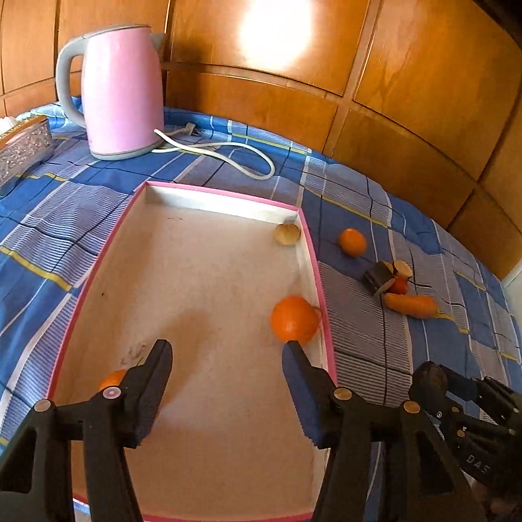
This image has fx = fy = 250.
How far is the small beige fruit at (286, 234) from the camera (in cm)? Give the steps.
True span ≈ 3.0 cm
Edge pixels: (273, 234), (300, 234)
Span in the image = 300 − 273 = 27 px
Distance from the camera = focal length × true span / span in the image = 250 × 3.0 / 27 = 27.8 cm
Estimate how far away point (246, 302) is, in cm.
21.5
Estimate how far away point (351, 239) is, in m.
0.276
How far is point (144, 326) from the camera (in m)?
0.185
